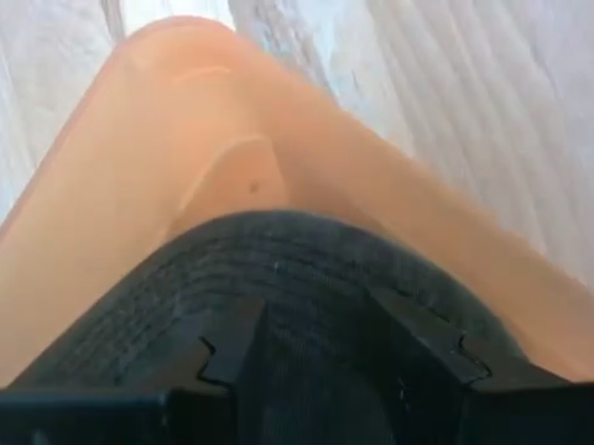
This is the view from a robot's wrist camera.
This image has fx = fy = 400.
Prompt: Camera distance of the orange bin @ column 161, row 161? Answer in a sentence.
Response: The distance between the camera and the orange bin @ column 161, row 161 comes out to 14.8 cm.

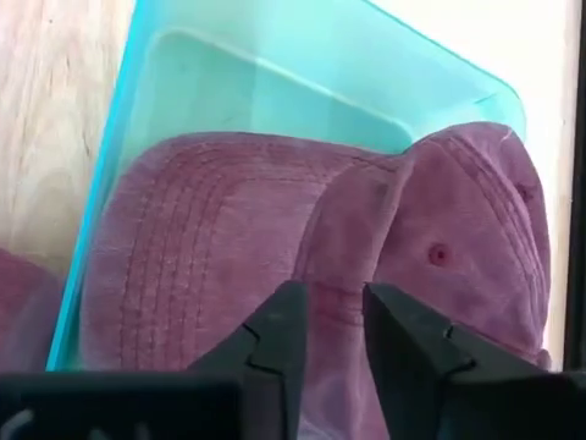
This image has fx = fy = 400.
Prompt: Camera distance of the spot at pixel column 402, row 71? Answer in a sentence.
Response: The distance between the camera and the spot at pixel column 402, row 71 comes out to 25.0 cm.

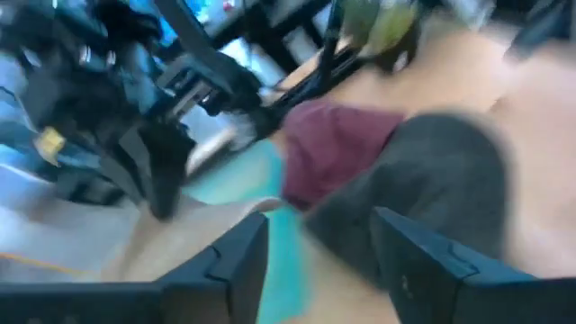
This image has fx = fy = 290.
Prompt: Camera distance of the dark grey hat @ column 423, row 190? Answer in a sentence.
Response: The distance between the camera and the dark grey hat @ column 423, row 190 comes out to 25.4 cm.

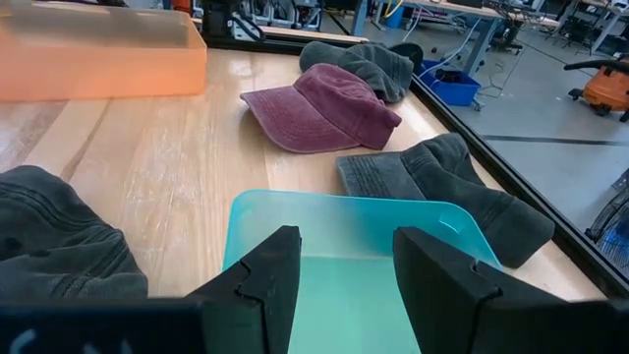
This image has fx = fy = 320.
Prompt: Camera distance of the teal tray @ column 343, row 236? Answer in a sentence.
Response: The distance between the camera and the teal tray @ column 343, row 236 comes out to 26.7 cm.

